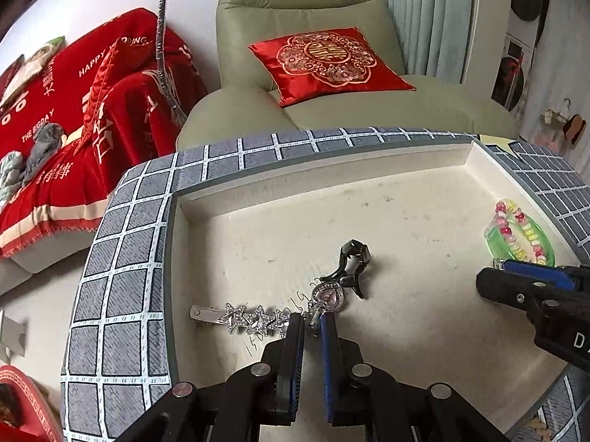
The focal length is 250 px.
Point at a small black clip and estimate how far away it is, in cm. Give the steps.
Pixel: (352, 249)
Opposite edges: (342, 286), (361, 242)
Apparent size = √((361 − 342)² + (286 − 242)²) = 48 px
True size ≈ 2.7 cm
Depth = focal length × true size / apparent size = 250 × 2.7 / 48 = 14.1 cm
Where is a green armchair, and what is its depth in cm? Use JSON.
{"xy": [247, 112], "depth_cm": 46.4}
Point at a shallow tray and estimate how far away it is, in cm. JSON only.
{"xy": [252, 240], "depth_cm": 17.1}
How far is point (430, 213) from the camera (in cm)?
18.5
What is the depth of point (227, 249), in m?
0.17
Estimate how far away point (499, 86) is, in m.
1.00
